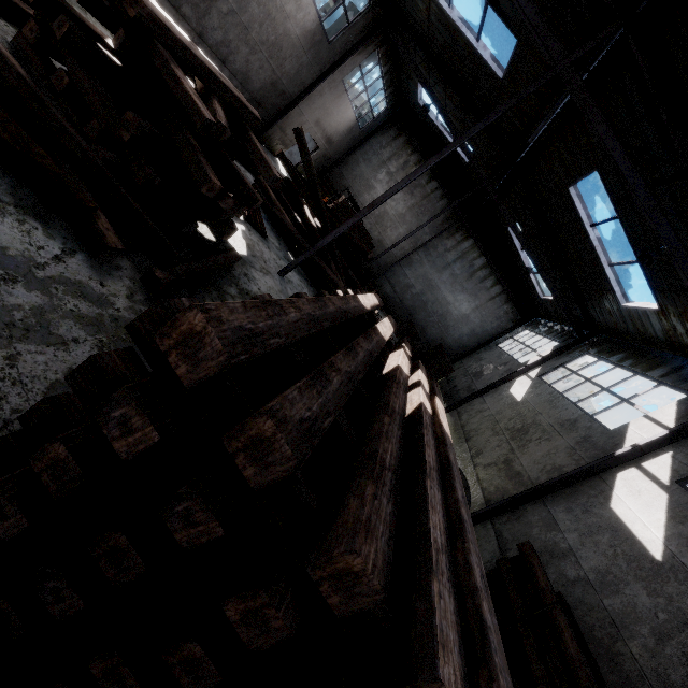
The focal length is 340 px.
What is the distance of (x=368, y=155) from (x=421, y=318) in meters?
11.5

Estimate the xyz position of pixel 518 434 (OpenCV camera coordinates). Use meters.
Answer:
(5.71, 2.97, 11.25)

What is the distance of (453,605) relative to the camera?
1721mm

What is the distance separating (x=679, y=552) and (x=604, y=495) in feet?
5.84

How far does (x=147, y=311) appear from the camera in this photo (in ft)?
4.77

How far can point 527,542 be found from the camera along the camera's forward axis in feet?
18.5

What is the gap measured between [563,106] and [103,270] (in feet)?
40.3

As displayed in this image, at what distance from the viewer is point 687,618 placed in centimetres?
475

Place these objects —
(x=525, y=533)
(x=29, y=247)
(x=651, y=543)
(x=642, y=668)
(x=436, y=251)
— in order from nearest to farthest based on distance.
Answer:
1. (x=29, y=247)
2. (x=642, y=668)
3. (x=651, y=543)
4. (x=525, y=533)
5. (x=436, y=251)

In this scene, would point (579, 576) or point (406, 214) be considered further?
point (406, 214)

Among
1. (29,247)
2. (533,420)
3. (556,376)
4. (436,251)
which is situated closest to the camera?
(29,247)

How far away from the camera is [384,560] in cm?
139

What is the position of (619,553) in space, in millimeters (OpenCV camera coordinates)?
(4853, 3680, 6055)

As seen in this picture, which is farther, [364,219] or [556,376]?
[556,376]

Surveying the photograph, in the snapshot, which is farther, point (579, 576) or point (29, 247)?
point (579, 576)

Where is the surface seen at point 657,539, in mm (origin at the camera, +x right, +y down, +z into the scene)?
(5377, 3348, 5902)

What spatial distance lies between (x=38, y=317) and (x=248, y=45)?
1357cm

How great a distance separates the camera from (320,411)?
5.36 feet

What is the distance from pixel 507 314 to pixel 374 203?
18.1 metres

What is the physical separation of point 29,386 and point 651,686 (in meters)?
7.64

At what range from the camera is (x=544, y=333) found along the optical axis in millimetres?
18594

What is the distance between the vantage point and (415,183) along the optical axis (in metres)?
22.6

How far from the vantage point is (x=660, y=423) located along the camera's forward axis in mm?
8195
